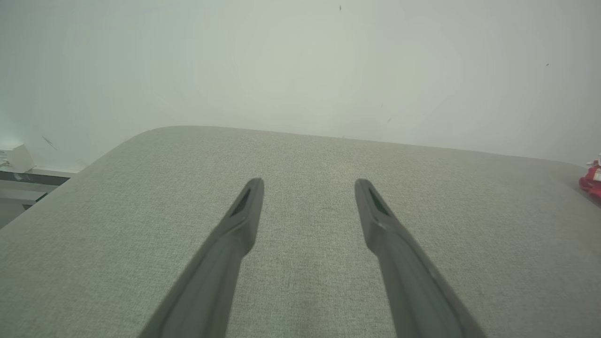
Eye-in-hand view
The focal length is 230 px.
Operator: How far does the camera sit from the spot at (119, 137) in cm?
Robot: 67.6
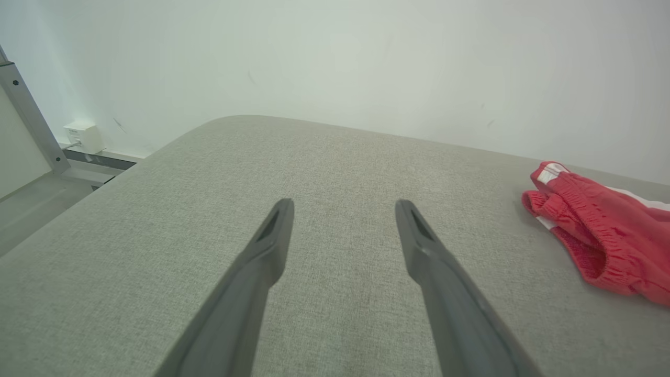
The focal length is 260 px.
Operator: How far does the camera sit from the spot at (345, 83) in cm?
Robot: 59.4
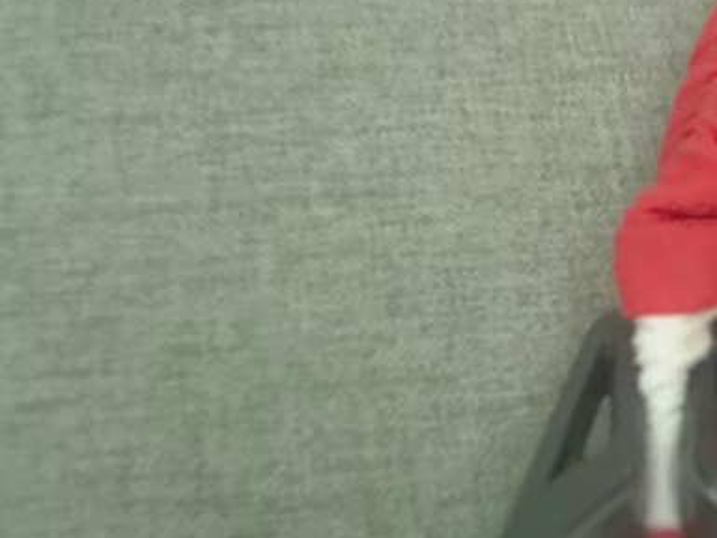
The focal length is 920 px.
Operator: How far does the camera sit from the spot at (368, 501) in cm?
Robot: 10.3
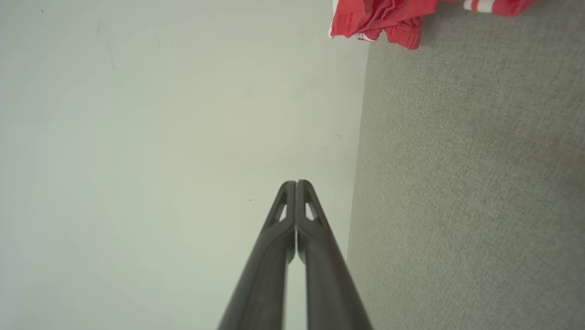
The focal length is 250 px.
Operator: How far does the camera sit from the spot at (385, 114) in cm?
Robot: 34.5
